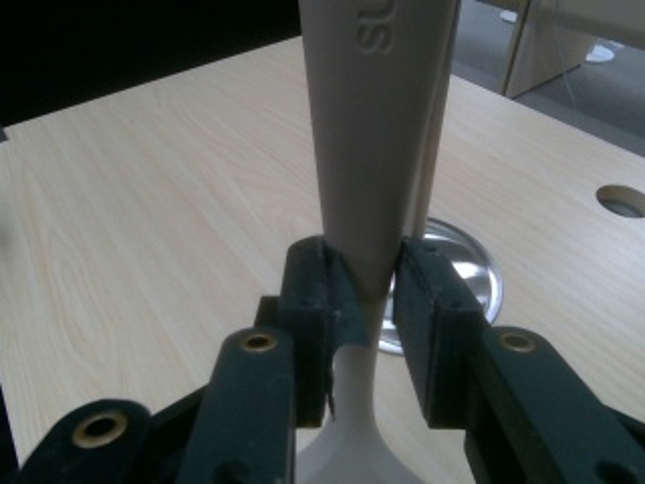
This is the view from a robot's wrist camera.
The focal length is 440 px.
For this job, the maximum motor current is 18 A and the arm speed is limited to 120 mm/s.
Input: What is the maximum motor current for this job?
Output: 18 A.
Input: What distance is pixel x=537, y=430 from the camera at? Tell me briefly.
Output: The distance between the lens and pixel x=537, y=430 is 53mm.
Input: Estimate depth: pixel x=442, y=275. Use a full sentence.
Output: From where the picture was taken, pixel x=442, y=275 is about 86mm away.
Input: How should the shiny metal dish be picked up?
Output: Gently, by its rim.
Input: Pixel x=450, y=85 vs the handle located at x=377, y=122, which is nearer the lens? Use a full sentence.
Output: From the camera's viewpoint, the closer of pixel x=450, y=85 and the handle located at x=377, y=122 is the handle located at x=377, y=122.
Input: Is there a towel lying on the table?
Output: No, there is not.
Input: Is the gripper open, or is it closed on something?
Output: The gripper is closed on a greyish utensil handle.
